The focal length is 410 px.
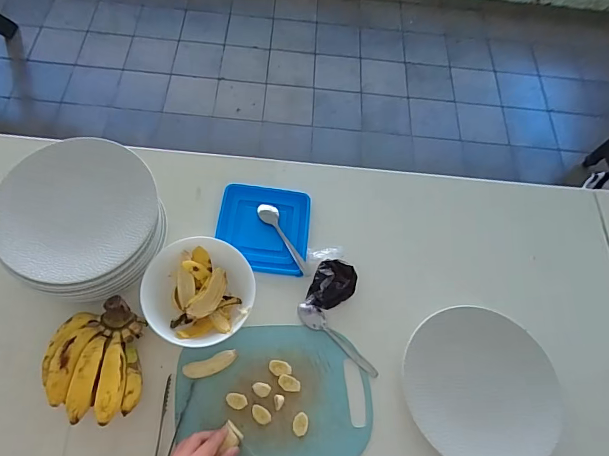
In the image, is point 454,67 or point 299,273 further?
point 454,67

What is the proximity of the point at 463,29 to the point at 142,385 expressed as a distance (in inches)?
82.08

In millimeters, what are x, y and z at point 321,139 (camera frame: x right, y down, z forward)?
(64, -351, 1617)

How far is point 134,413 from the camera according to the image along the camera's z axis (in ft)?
1.594

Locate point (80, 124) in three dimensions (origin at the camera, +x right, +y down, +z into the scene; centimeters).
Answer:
(-88.2, -41.1, 153.4)

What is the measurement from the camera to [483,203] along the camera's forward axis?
2.411 feet

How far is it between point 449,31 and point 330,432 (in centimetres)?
196.0

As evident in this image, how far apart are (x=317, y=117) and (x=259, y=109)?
239mm

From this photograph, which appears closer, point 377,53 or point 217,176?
point 217,176

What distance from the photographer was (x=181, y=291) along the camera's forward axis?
538 mm

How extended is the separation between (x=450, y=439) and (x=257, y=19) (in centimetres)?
183.2

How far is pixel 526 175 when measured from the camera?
175.9cm

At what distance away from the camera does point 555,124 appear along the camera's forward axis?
1.848 meters

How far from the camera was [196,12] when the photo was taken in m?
1.811

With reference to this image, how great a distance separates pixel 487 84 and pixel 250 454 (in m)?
1.852

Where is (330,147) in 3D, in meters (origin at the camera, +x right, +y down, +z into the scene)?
(0.101, -0.320, 1.629)

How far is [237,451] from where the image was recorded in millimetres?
474

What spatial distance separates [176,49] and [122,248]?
4.912ft

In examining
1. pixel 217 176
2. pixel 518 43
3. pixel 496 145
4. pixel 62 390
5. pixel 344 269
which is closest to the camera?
pixel 62 390

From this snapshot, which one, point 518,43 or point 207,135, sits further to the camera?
point 518,43

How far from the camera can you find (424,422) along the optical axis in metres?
0.529

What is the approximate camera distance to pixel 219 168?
2.153 feet

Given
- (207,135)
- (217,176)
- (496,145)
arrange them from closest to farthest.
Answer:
(217,176), (207,135), (496,145)
